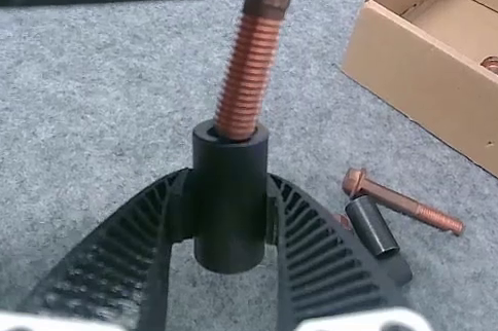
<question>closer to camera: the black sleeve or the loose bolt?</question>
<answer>black sleeve</answer>
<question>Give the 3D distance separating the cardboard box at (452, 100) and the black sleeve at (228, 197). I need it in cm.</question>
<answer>23.7</answer>
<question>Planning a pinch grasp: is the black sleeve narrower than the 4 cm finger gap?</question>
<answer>Yes</answer>
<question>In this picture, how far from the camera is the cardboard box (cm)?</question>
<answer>30.8</answer>
